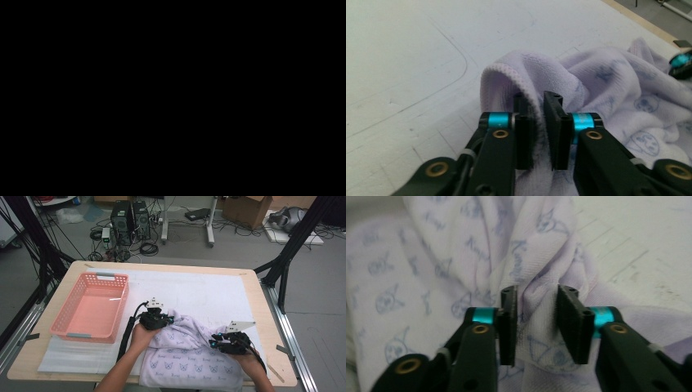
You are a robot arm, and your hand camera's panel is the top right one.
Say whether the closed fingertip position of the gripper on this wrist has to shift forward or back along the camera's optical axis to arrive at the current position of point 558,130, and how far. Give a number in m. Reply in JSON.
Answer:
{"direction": "back", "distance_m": 0.036}

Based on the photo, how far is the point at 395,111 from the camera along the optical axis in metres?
0.14

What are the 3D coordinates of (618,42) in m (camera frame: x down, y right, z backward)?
(-0.087, 0.156, -0.278)

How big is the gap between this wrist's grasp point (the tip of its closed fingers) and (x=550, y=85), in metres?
0.02

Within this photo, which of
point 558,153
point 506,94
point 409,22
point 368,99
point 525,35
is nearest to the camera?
point 558,153

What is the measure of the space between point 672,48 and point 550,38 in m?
0.24

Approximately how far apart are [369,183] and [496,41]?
0.17 m

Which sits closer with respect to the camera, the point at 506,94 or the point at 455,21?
the point at 506,94

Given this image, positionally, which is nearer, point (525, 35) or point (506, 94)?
point (506, 94)

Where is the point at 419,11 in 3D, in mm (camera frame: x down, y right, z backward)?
(-103, -118, -209)

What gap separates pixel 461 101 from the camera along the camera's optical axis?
15.3cm

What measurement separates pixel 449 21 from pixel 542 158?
196mm

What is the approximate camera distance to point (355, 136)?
0.12m

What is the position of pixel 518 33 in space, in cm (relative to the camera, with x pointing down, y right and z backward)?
(-8.4, -0.1, -23.0)

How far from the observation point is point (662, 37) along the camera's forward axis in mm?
362

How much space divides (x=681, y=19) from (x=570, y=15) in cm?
298.3

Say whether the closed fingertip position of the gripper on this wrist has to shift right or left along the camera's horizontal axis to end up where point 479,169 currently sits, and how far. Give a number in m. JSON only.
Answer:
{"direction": "left", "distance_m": 0.021}

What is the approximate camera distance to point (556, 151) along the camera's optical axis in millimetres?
81

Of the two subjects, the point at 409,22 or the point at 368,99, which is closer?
the point at 368,99

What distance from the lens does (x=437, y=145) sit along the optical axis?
0.13 meters

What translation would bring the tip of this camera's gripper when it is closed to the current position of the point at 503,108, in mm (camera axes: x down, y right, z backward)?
(-1, -20, -7)

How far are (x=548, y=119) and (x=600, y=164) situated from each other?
3.9cm

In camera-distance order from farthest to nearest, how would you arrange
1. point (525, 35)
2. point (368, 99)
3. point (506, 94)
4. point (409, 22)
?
point (525, 35) > point (409, 22) > point (368, 99) > point (506, 94)

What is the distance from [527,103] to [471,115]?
0.231ft

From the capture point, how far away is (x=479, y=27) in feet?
0.71

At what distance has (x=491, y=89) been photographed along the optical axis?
11.7 centimetres

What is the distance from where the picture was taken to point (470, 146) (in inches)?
2.78
